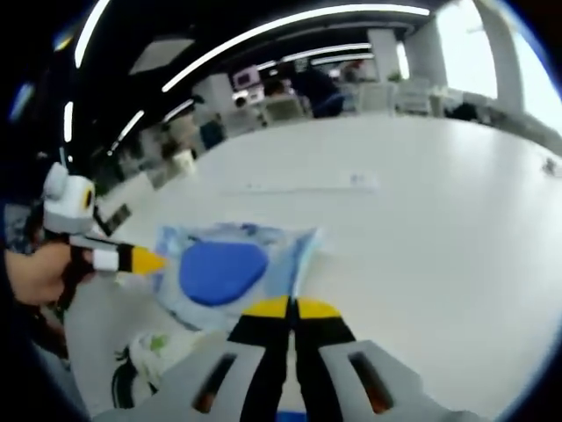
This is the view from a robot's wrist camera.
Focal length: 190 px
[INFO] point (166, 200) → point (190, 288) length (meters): 0.433
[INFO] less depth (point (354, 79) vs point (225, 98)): point (354, 79)
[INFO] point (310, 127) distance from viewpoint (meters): 0.663
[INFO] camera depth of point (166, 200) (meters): 0.469
